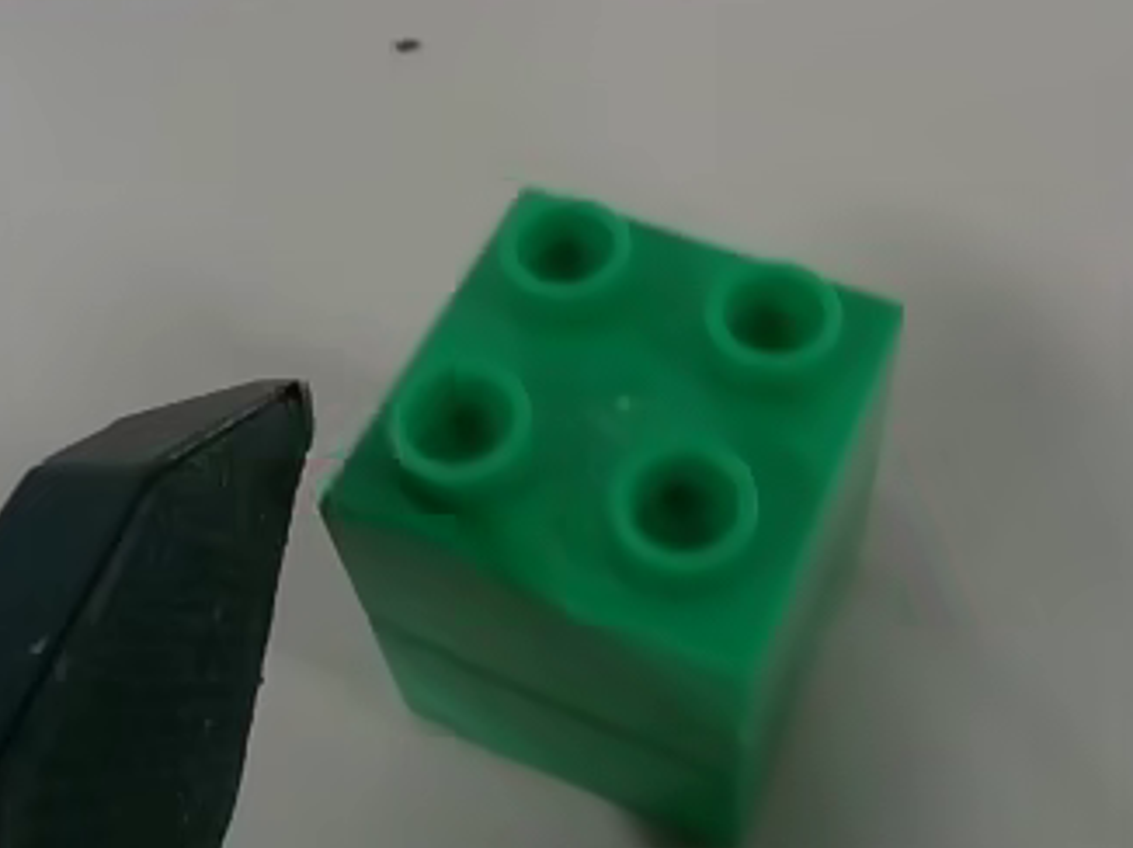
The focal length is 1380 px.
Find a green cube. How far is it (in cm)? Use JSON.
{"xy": [602, 495], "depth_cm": 9.9}
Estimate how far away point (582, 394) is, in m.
0.104
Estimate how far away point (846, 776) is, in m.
0.117
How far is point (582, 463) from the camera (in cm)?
10.1
